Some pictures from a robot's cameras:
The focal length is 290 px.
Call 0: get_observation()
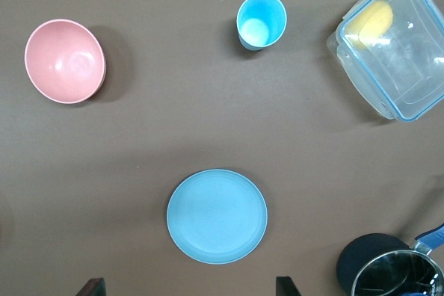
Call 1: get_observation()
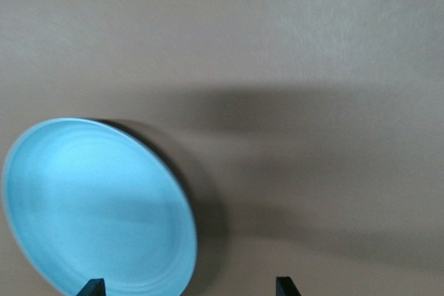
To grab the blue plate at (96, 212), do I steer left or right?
left
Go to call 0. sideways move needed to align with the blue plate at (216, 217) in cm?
right: 2.7cm
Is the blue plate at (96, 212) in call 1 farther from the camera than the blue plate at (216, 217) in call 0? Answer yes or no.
no
